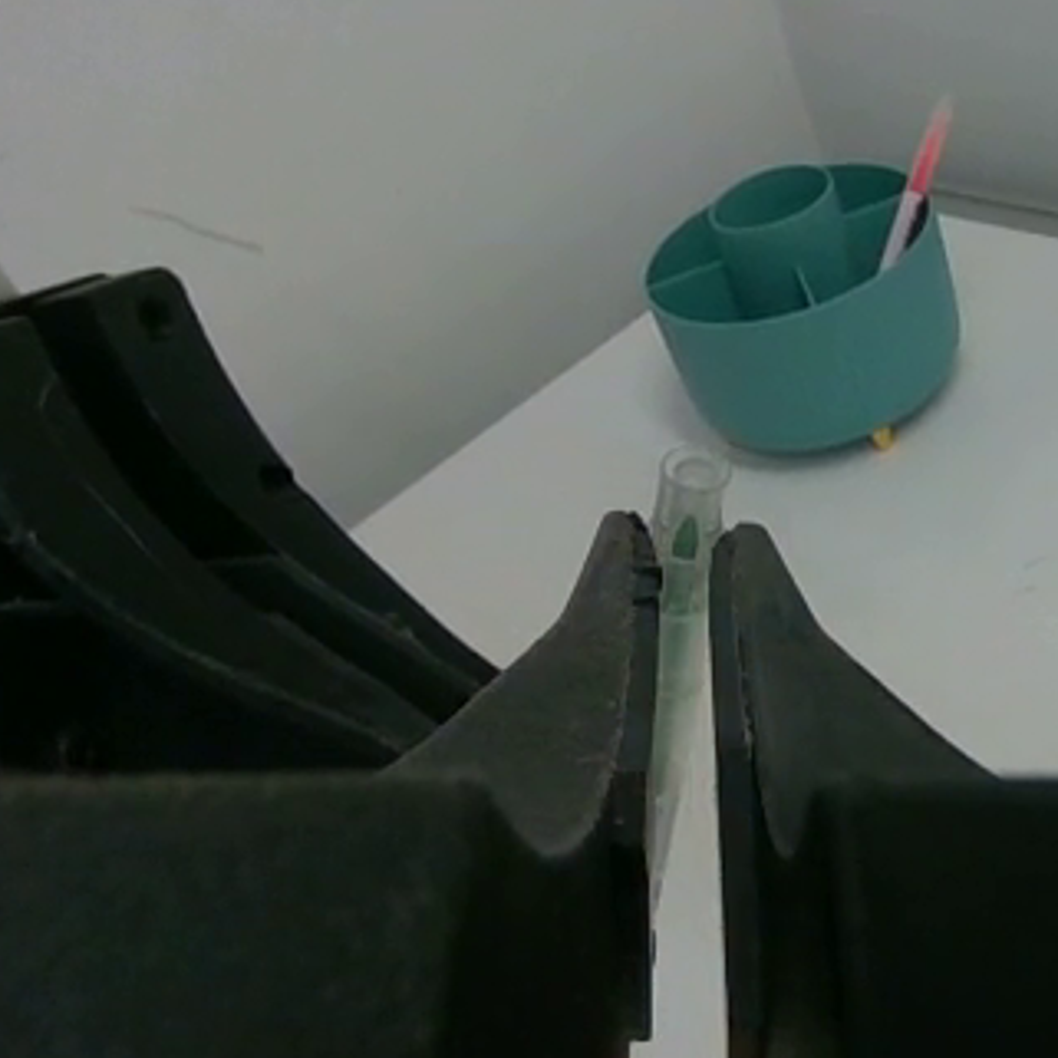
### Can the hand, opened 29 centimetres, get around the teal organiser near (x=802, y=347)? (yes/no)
Yes

